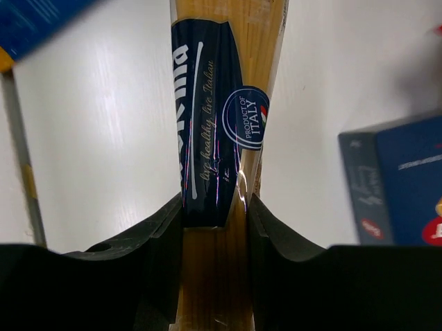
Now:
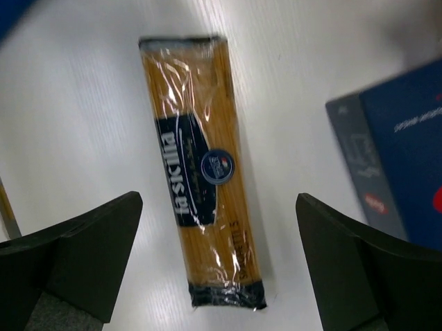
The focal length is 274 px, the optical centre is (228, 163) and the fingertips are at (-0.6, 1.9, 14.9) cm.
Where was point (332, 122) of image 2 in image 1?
[342, 152]
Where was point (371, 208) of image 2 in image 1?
[366, 232]
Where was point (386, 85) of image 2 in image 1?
[397, 130]
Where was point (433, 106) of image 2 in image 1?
[433, 153]
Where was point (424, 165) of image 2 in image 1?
[419, 201]
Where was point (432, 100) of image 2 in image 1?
[433, 148]
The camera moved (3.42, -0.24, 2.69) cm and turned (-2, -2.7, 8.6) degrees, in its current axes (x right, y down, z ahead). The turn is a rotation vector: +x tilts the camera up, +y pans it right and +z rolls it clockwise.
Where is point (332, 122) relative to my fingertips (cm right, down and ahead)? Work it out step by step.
Match in image 1: (342, 152)
Lens distortion: small
With the camera's turn undone = (342, 152) rotated by (2, 2.7, -8.6) degrees = (354, 124)
Parallax in x = 354 - 332 = 22 px
Pixels from centre = 354 - 228 = 126 px
Depth = (focal length * move right - pixels from centre * move ahead) / parallax = (274 * 3.42 - 126 * 2.69) / 22 = (937.08 - 338.94) / 22 = 598.14 / 22 = 27.2 cm
Right of the camera ~ 10.5 cm
Down from the camera ~ -4.1 cm
From the fingertips = (right, down, depth) - fingertips = (10.5, -4.1, 27.2) - (-0.6, 1.9, 14.9) = (11.1, -6.0, 12.3) cm
Between the fingers? no
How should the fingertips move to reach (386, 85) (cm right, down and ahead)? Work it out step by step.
Match in image 1: (397, 130)
Lens distortion: small
With the camera's turn undone = (397, 130) rotated by (2, 2.7, -8.6) degrees = (409, 92)
Parallax in x = 409 - 386 = 23 px
Pixels from centre = 409 - 228 = 181 px
Depth = (focal length * move right - pixels from centre * move ahead) / parallax = (274 * 3.42 - 181 * 2.69) / 23 = (937.08 - 486.89) / 23 = 450.19 / 23 = 19.6 cm
Right of the camera ~ 11.5 cm
Down from the camera ~ -5.7 cm
From the fingertips = (right, down, depth) - fingertips = (11.5, -5.7, 19.6) - (-0.6, 1.9, 14.9) = (12.1, -7.6, 4.7) cm
Between the fingers? no
